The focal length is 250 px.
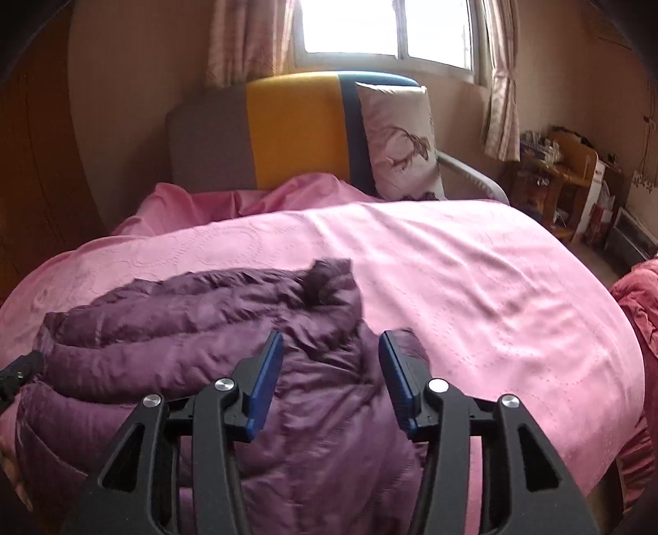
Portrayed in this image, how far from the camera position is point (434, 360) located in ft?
0.74

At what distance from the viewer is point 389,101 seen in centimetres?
78.4

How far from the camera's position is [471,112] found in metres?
1.14

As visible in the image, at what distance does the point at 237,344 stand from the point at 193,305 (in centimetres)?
6.7

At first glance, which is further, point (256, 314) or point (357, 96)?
point (357, 96)

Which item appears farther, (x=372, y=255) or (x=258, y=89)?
(x=258, y=89)

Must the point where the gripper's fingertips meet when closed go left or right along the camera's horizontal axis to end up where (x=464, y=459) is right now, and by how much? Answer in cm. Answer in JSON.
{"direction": "right", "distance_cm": 3.3}

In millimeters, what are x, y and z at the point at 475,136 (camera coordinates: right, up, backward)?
(929, 879, -1224)

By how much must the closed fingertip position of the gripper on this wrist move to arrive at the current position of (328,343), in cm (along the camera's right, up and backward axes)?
(-0.1, -1.1, -4.8)

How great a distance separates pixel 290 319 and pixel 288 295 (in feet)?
0.10

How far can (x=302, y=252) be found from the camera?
37.5 centimetres

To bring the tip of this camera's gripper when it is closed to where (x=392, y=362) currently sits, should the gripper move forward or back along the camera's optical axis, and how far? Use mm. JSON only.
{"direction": "back", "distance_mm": 37}

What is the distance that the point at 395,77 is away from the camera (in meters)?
0.86

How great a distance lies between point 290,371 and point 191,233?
40.9cm

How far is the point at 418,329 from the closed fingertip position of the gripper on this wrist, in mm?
162

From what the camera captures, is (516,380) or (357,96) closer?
(516,380)

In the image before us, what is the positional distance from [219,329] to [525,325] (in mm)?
338

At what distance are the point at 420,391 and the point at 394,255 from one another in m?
0.30

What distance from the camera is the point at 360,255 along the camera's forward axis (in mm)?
361

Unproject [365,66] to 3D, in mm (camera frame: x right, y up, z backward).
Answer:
(201, 1114, -996)

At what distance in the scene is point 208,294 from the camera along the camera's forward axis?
226mm

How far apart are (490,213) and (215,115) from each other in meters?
1.03

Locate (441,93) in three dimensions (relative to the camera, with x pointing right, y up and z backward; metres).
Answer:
(0.660, 1.059, -1.078)

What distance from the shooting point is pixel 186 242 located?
425mm

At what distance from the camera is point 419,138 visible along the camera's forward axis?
2.790 ft

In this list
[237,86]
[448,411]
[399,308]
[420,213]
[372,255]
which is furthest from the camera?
[237,86]

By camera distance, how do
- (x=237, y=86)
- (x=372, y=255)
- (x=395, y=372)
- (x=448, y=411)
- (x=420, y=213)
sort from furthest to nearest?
(x=237, y=86) > (x=420, y=213) > (x=372, y=255) > (x=395, y=372) > (x=448, y=411)
